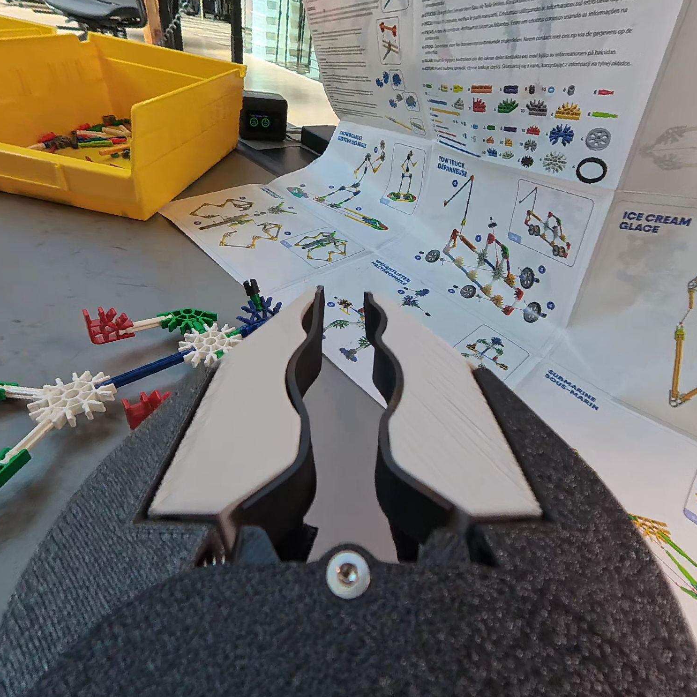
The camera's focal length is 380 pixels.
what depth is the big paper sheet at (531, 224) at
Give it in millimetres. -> The depth is 303 mm.
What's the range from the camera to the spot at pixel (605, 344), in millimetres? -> The depth is 283 mm.
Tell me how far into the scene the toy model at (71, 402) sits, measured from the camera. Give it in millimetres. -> Close to 194 mm.
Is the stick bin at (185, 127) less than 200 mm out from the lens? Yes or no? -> no
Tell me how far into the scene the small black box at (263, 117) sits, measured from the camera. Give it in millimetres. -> It's 567 mm away.
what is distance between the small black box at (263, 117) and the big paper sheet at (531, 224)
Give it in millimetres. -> Just about 462 mm.
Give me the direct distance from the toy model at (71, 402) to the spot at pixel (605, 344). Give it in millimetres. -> Close to 347 mm.
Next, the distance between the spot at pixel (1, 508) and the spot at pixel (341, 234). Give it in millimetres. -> The distance is about 335 mm.
